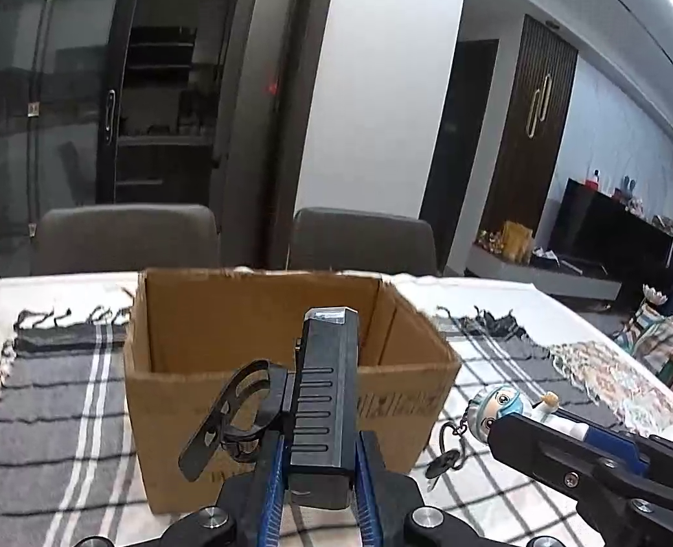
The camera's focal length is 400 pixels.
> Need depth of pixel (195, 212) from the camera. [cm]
71.0 cm
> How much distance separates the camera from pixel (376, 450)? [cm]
9.9 cm
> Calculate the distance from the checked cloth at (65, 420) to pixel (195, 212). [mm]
474 mm
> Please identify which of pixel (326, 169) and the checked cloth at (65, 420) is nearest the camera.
the checked cloth at (65, 420)
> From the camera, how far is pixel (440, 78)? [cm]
155.9 cm
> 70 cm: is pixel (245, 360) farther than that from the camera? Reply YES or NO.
NO
